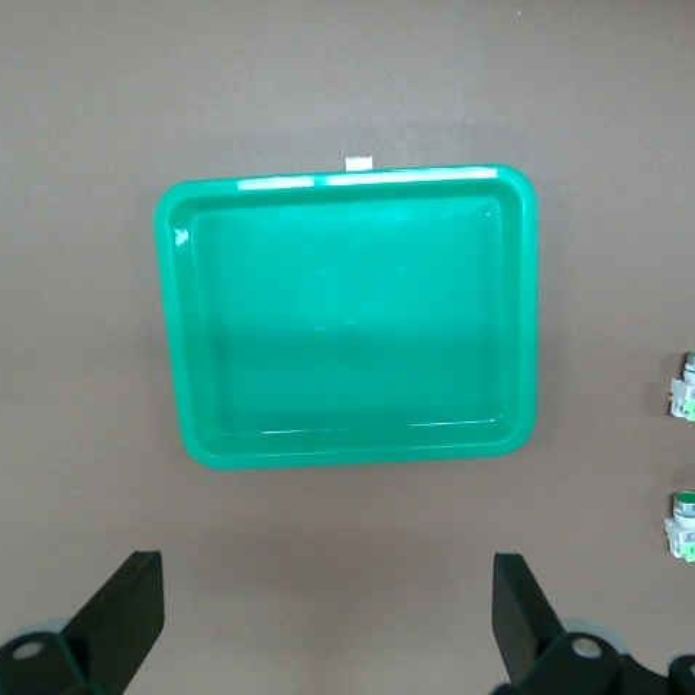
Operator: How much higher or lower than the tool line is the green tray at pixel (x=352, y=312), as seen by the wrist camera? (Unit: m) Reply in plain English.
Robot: Should be 0.069 m up.
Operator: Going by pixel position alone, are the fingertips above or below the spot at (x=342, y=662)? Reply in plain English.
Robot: In the camera image, the fingertips are above the spot at (x=342, y=662).
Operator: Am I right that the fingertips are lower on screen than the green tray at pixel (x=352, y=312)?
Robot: Yes.
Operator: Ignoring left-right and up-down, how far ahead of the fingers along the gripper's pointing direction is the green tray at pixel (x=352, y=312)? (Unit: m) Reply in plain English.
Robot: It's 0.371 m.
